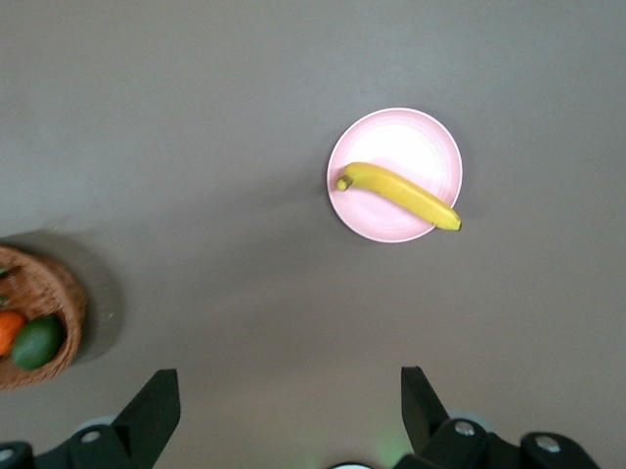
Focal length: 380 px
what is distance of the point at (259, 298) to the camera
around 64.0 cm

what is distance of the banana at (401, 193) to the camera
around 53.5 cm

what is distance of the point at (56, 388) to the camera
around 70.2 cm

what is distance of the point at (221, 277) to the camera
around 63.3 cm

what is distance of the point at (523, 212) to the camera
around 58.6 cm

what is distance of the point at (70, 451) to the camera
around 9.7 cm

